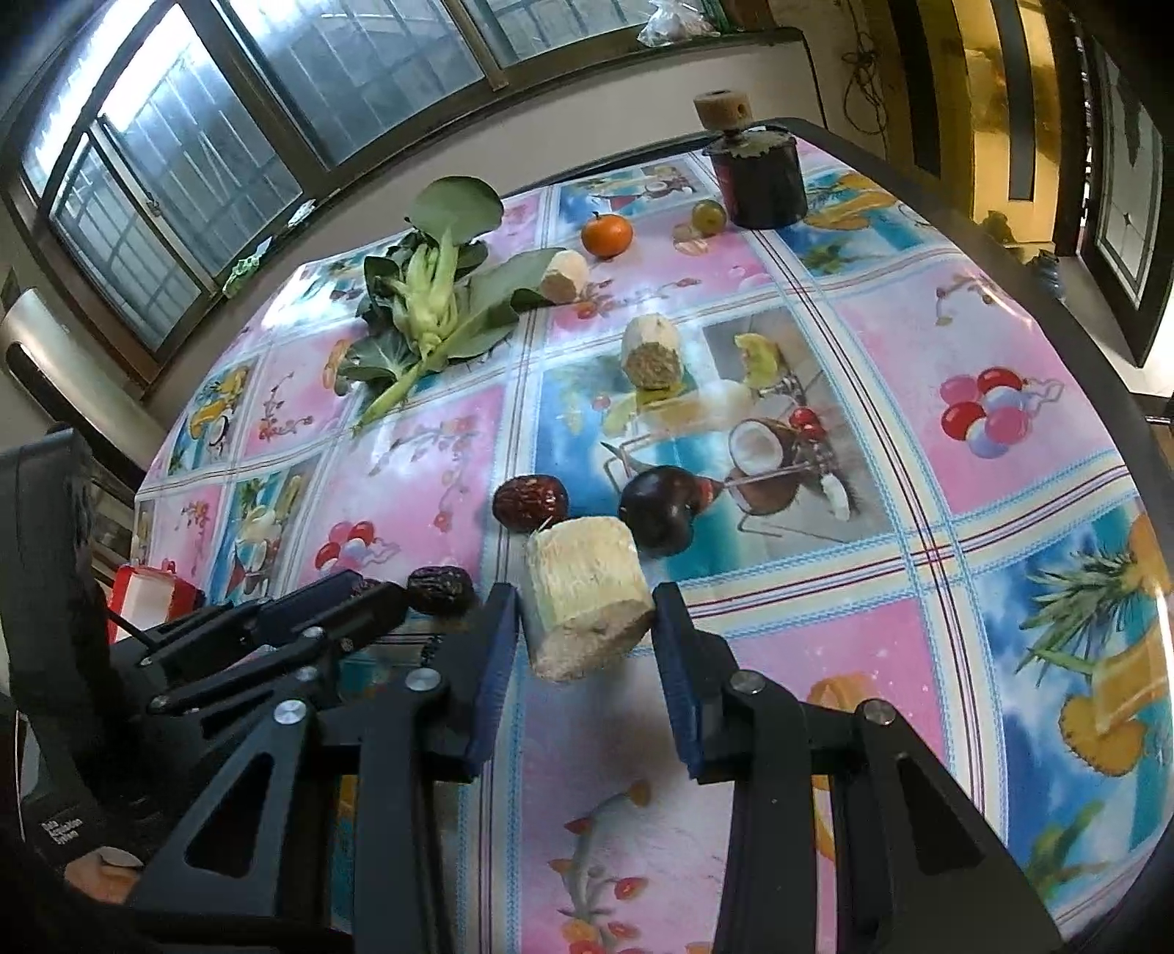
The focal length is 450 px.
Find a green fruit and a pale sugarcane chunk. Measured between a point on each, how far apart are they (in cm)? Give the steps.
Green fruit: at (706, 216), depth ≈ 22.3 cm
Pale sugarcane chunk: at (585, 588), depth ≈ 10.2 cm
Difference in the image plane ≈ 19.3 cm
Depth difference = 22.3 − 10.2 = 12.1 cm
Distance = √(difference in the image plane² + depth difference²) = √(19.3² + 12.1²) = 22.8 cm
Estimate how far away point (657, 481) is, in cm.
12.8
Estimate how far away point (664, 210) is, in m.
0.27
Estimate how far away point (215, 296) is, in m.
1.06
